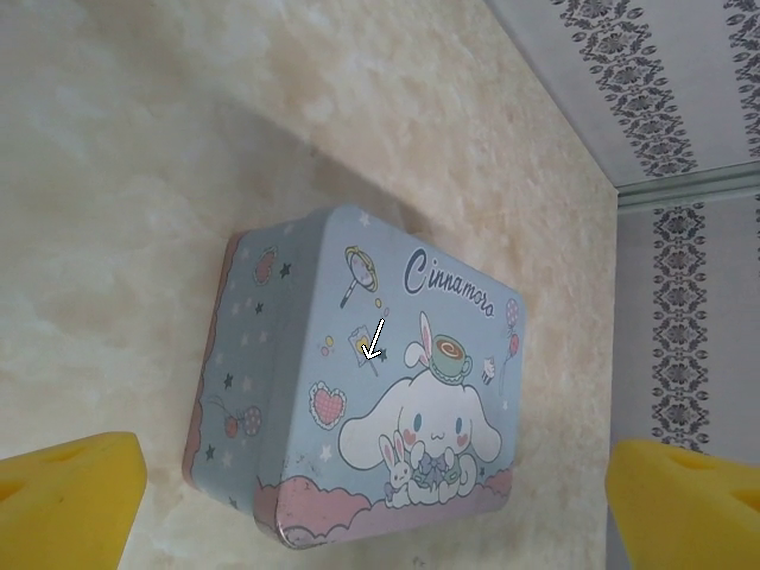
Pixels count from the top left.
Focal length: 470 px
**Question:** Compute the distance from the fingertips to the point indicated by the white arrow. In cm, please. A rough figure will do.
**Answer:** 10 cm

